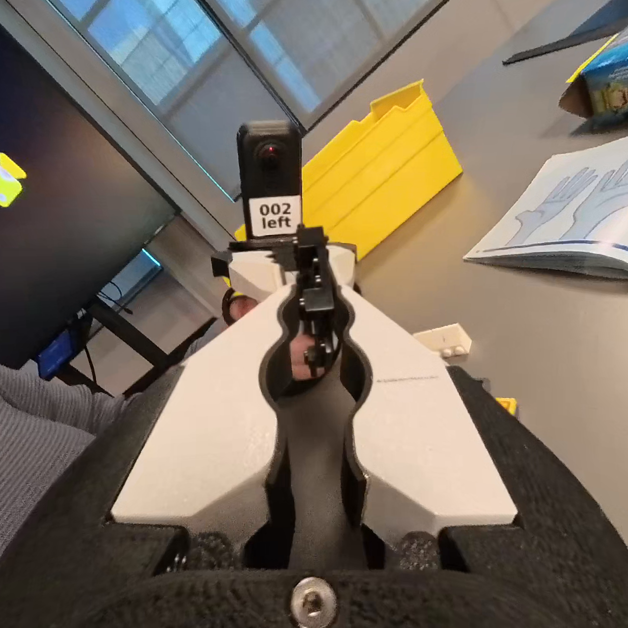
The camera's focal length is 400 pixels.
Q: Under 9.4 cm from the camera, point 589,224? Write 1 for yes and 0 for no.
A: 0
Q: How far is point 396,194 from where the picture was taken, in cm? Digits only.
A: 43.8
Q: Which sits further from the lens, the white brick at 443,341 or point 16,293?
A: point 16,293
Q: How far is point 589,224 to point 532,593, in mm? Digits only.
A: 216
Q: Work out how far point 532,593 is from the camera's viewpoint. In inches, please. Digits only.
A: 2.1
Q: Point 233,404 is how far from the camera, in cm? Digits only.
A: 8.5
